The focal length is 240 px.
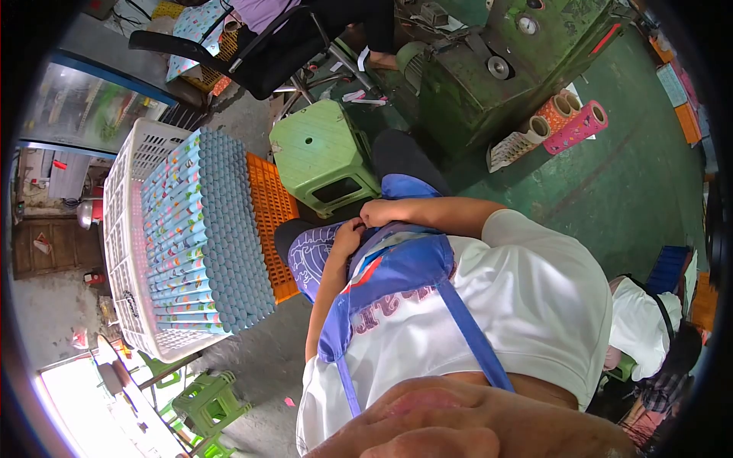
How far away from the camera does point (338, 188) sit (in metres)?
1.237

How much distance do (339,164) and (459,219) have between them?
435 mm

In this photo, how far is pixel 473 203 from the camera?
40.6 cm

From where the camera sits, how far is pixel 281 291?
883 millimetres

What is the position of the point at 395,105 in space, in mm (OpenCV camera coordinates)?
(155, -686, 1131)

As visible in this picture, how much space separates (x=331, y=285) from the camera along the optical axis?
1.723 feet

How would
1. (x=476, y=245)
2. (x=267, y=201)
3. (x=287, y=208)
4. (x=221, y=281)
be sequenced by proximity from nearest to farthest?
(x=476, y=245) → (x=221, y=281) → (x=267, y=201) → (x=287, y=208)

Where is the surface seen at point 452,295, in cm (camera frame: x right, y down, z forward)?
(8.4, 6.2, 21.4)

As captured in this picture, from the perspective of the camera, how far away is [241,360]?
1365 millimetres

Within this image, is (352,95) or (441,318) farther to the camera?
(352,95)

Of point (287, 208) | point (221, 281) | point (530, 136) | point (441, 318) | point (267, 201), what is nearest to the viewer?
point (441, 318)

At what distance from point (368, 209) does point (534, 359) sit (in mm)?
527

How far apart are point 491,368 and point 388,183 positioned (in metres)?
0.536

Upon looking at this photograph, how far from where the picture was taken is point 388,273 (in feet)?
0.932

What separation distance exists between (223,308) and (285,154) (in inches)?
20.84

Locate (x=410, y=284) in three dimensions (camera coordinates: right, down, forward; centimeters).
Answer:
(4.7, 5.7, 24.9)

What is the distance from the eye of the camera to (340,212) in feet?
3.935

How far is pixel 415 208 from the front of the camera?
50.2 cm

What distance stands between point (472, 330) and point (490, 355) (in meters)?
0.031

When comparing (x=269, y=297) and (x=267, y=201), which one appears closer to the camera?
(x=269, y=297)

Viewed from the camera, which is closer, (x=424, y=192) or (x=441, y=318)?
(x=441, y=318)

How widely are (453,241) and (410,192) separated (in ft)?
1.019

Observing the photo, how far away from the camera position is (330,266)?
21.83 inches
